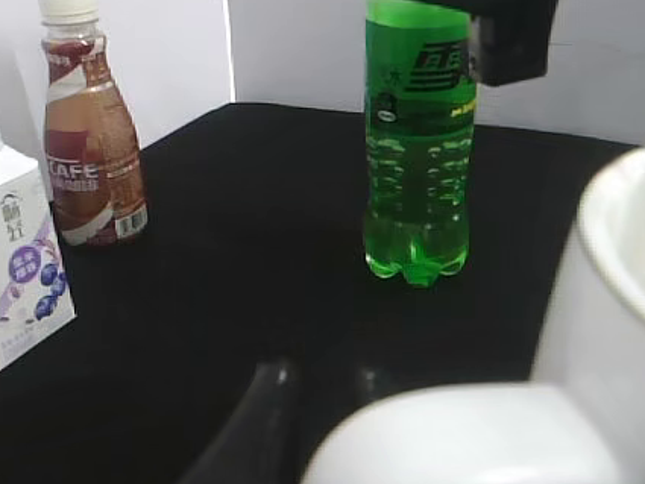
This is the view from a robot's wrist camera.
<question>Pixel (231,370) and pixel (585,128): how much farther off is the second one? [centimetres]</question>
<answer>28.8 cm</answer>
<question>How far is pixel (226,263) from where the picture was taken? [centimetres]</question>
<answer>46.5 cm</answer>
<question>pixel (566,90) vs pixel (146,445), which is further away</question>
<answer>pixel (566,90)</answer>
